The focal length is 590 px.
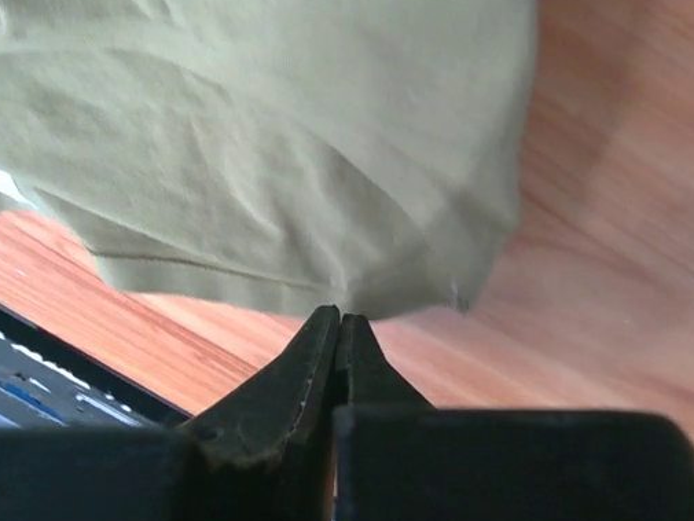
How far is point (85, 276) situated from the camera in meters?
0.21

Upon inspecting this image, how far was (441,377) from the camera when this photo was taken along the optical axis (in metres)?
0.17

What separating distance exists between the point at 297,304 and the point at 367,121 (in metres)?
0.07

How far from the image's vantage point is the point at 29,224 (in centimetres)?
19.9

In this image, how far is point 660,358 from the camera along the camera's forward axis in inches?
5.08

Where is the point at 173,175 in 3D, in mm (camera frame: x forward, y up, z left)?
(143, 21, 41)

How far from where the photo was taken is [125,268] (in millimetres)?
168

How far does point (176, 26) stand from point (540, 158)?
0.241ft

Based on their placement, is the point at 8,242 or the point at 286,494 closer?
the point at 286,494

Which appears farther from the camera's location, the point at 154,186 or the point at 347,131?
the point at 154,186

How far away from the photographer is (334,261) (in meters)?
0.14

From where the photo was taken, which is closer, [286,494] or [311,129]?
[286,494]

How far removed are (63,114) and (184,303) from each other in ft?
0.24

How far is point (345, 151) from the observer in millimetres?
117

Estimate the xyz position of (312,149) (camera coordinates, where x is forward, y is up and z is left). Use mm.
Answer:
(123, 23, 7)

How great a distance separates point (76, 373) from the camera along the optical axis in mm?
289

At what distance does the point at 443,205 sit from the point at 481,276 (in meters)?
0.02

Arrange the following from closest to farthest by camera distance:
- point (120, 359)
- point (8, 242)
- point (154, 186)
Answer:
point (154, 186) < point (8, 242) < point (120, 359)

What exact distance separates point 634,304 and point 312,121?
0.08 m

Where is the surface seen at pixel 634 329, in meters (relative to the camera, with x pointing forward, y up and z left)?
(0.126, -0.015, -0.063)

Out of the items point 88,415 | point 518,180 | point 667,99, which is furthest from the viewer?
point 88,415

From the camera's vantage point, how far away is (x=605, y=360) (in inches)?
5.37

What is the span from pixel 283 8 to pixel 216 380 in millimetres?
157
